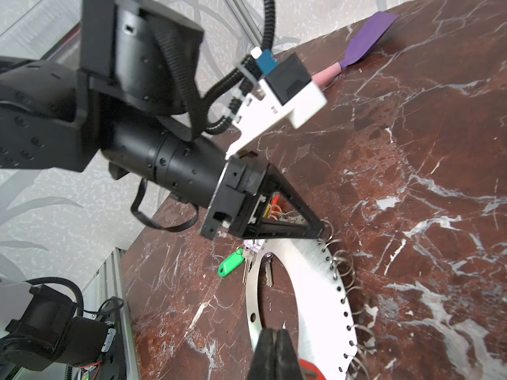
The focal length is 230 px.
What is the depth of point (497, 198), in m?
0.180
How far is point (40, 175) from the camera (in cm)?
54.5
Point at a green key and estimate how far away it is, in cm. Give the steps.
Pixel: (233, 261)
Endpoints: (218, 274), (242, 253)
Size in pixels = √((242 - 218)² + (274 - 253)²) = 32 px
Real size ≈ 4.6 cm
Distance from the camera = focal length · real size / size in pixels = 230 · 4.6 / 32 = 33.1 cm
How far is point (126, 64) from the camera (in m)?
0.152
